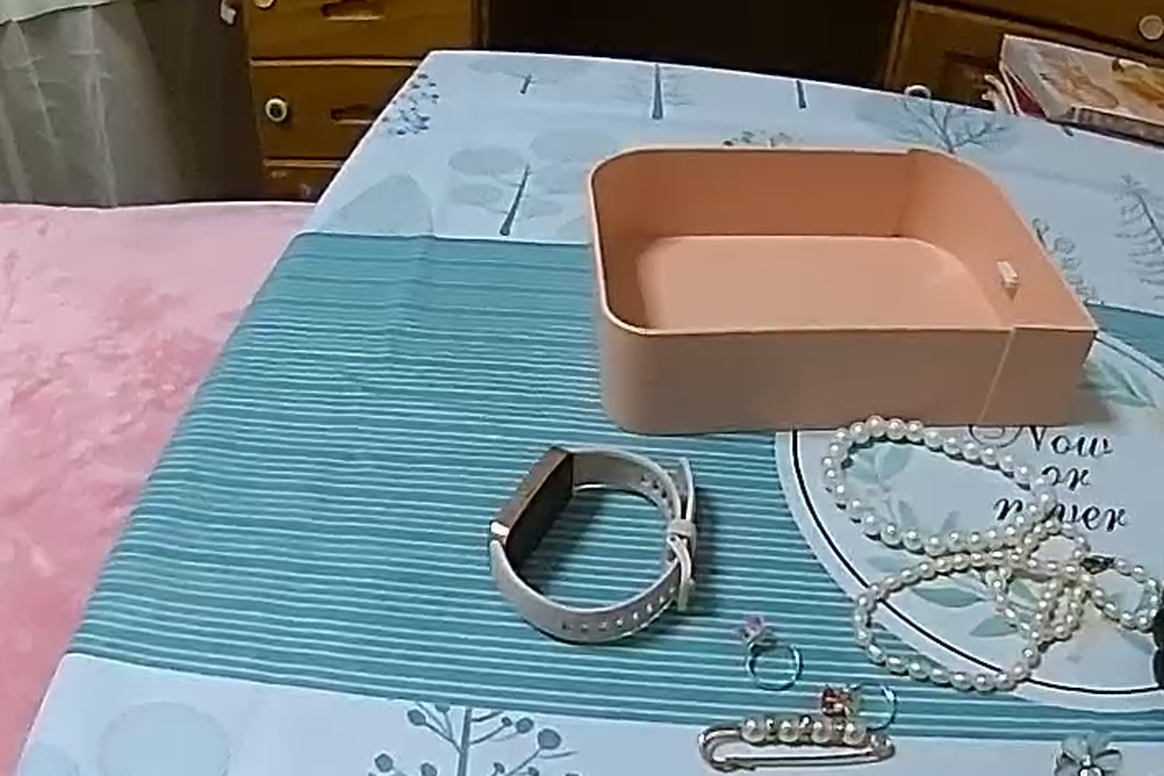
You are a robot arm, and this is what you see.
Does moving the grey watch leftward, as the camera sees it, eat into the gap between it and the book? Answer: No.
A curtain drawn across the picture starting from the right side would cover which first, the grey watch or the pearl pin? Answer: The pearl pin.
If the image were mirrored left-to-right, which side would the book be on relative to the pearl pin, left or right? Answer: Left.
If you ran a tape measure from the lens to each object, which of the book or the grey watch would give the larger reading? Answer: The book.
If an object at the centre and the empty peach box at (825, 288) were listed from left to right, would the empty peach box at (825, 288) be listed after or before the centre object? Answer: After.
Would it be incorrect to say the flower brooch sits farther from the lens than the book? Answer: Yes.
